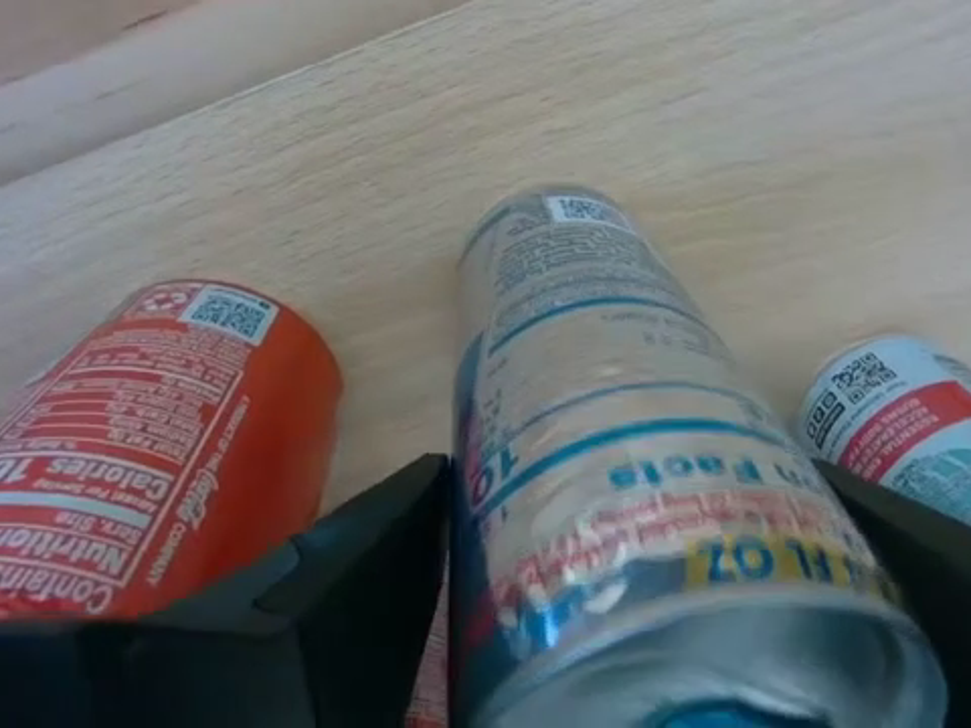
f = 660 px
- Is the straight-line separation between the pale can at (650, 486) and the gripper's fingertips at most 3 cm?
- no
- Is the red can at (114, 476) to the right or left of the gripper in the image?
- left
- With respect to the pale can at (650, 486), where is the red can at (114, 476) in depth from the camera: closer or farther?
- farther
